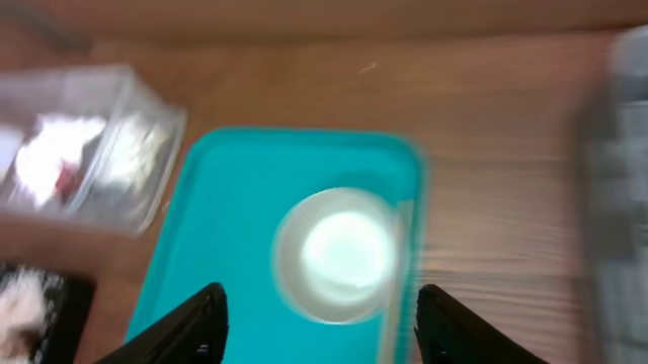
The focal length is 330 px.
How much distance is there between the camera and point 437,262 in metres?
0.307

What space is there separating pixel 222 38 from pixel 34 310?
456 mm

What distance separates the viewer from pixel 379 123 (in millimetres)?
375

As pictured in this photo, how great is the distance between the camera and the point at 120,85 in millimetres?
391

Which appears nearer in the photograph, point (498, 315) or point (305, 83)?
point (498, 315)

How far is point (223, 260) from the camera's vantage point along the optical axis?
1.223ft

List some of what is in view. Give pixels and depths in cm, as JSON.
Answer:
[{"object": "blurred bowl", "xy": [338, 256], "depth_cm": 31.7}]

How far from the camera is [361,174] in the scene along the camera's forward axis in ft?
1.172

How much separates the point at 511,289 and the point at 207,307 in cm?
28.6

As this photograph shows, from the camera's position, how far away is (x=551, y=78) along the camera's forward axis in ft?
1.097

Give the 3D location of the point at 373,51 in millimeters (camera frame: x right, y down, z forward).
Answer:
(66, -164, 413)

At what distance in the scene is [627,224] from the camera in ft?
0.788

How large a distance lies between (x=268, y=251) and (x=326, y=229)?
78mm

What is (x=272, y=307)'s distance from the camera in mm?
337

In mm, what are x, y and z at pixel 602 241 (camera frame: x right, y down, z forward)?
(227, 49, 262)

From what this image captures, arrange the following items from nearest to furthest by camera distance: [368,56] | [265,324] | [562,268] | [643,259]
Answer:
[643,259]
[562,268]
[265,324]
[368,56]

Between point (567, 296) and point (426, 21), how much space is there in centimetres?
32.0

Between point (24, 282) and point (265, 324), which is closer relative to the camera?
point (265, 324)
